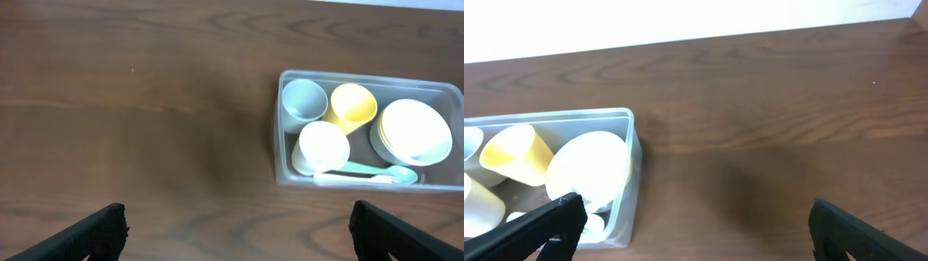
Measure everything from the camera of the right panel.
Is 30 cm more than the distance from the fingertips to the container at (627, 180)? yes
